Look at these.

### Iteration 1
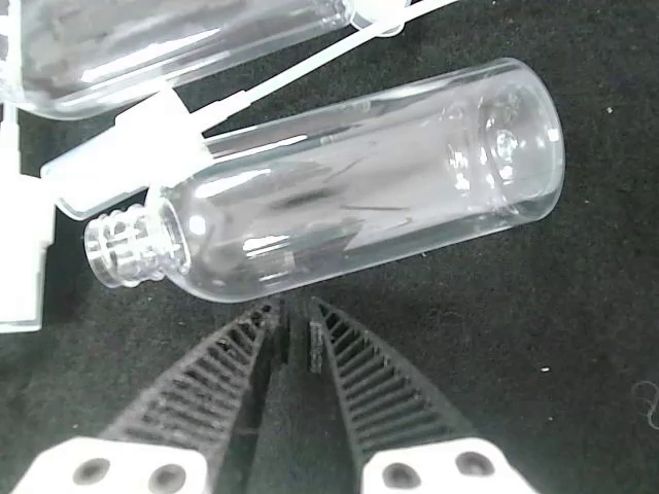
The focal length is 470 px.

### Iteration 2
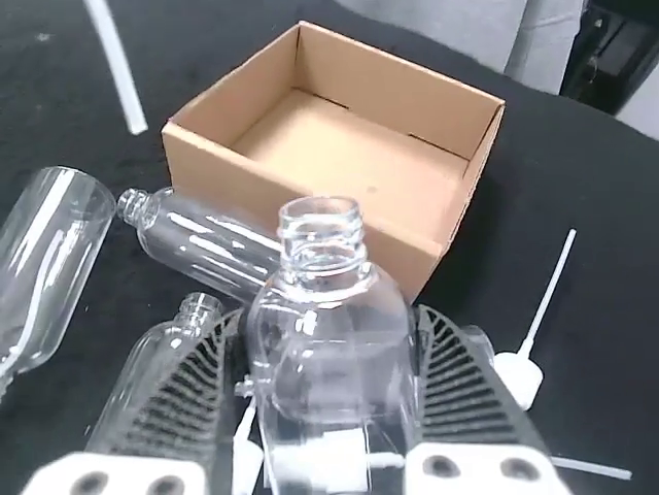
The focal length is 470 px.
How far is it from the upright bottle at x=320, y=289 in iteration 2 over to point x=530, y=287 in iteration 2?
0.203 m


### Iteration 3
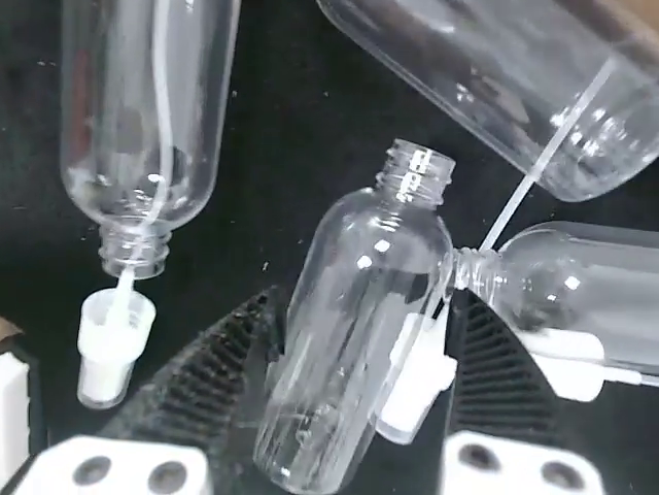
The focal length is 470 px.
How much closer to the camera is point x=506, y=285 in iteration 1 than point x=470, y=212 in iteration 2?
0.161 m

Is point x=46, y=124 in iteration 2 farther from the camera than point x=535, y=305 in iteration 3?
yes


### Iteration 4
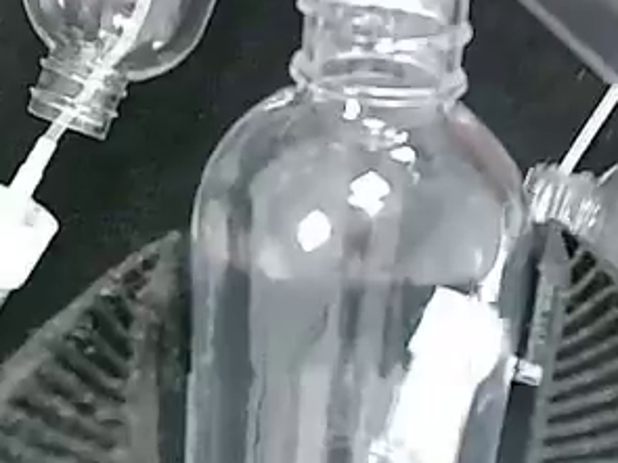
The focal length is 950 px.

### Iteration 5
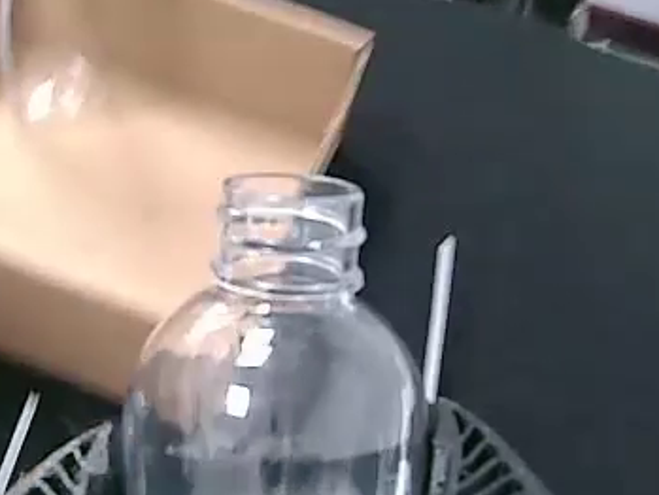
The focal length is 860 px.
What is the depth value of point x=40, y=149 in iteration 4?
0.214 m

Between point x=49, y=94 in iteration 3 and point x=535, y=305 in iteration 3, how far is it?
0.170 m

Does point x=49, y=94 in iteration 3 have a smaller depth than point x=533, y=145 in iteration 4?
yes

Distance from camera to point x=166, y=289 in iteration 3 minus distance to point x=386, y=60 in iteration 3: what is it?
0.047 m

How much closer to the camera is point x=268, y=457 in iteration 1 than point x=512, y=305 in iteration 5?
0.172 m

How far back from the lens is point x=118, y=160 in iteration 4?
0.235 m

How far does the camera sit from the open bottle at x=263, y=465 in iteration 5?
0.109 m

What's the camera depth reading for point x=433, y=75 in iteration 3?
0.123 m

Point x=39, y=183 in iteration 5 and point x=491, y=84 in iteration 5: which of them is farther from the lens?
point x=491, y=84 in iteration 5

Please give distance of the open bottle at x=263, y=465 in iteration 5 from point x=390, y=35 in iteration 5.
0.315 m

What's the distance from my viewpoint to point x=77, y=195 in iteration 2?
0.231 m

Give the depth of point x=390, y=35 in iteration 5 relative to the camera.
0.397 m

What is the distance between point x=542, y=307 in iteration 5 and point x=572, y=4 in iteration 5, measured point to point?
1.262 m

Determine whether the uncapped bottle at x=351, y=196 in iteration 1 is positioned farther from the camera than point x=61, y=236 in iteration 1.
no

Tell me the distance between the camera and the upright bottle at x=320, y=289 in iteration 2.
0.106 m

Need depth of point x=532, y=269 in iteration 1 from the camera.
0.139 m

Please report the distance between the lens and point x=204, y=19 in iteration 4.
0.222 m

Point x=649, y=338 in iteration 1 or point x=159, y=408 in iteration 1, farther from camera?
point x=649, y=338 in iteration 1

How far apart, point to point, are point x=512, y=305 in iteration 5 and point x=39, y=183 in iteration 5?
0.173 m

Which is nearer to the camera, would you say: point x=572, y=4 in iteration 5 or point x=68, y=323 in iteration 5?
point x=68, y=323 in iteration 5

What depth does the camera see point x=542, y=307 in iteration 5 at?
0.311 m

